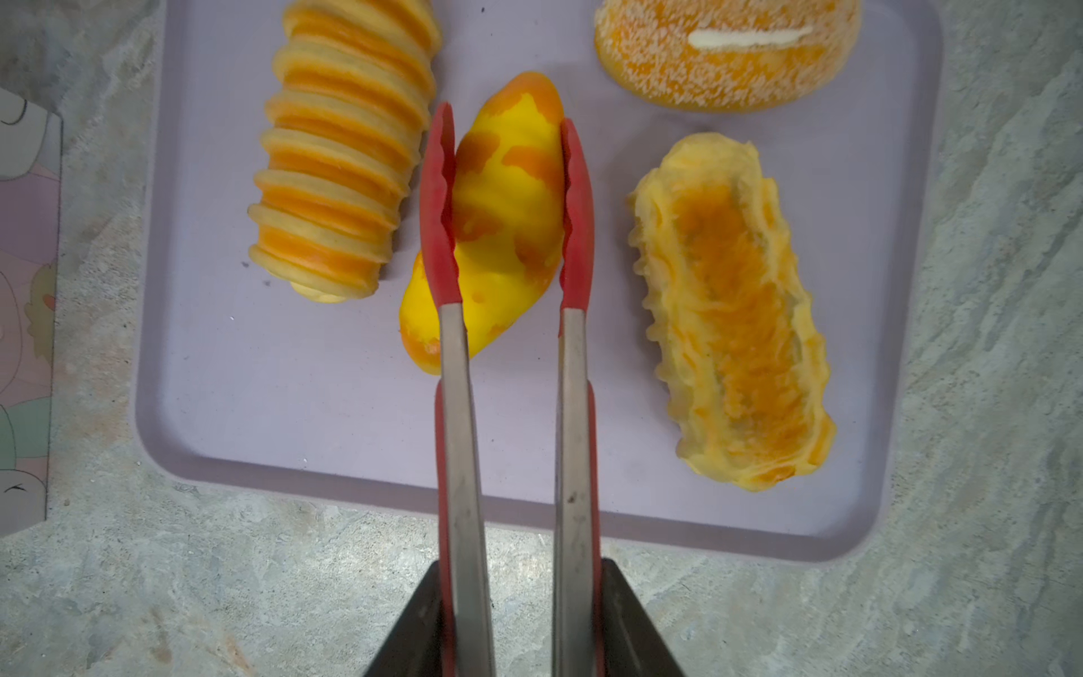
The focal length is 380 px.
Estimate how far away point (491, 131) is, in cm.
14.3
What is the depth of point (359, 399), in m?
0.202
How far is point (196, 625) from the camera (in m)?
0.211
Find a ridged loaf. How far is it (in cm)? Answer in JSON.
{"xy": [346, 153], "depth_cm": 15.9}
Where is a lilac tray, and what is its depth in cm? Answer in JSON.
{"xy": [294, 398], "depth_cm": 20.3}
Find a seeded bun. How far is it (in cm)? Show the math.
Position in the image: (726, 52)
Opposite edges: (598, 56), (848, 56)
Size in the image = 848 - 598 = 250 px
Physical size ≈ 10.4 cm
Depth = focal length * physical size / size in the image = 380 * 10.4 / 250 = 15.8 cm
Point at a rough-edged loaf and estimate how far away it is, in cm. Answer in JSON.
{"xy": [738, 328], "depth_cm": 15.3}
